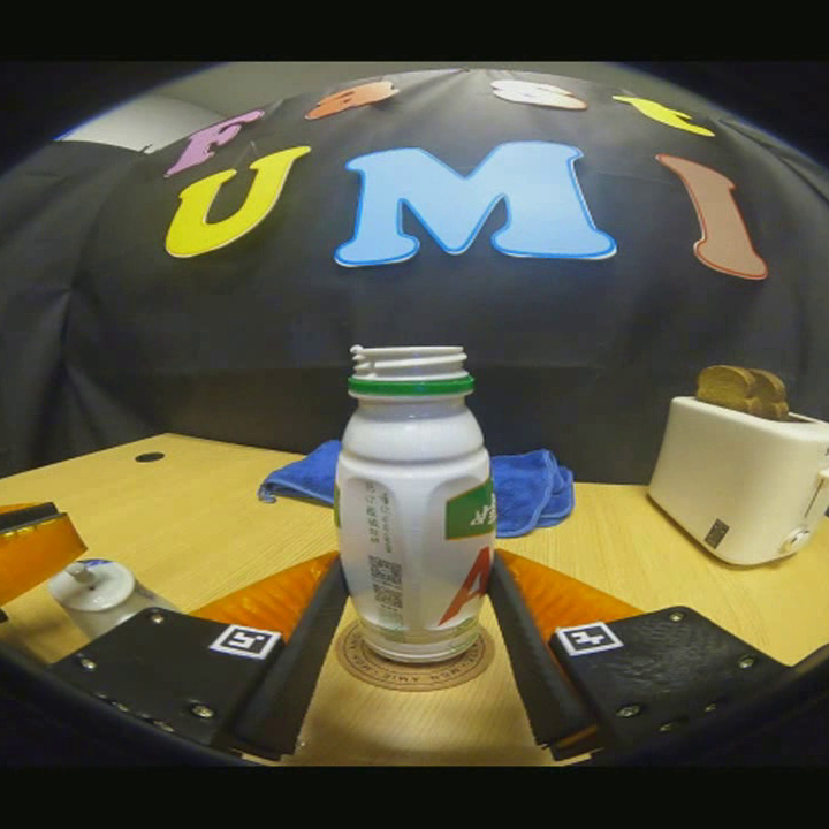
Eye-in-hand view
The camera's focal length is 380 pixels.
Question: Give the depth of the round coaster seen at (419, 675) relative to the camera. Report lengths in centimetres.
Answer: 15.6 centimetres

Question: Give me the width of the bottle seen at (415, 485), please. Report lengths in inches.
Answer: 2.0 inches

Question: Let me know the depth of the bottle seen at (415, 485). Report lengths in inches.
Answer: 4.1 inches

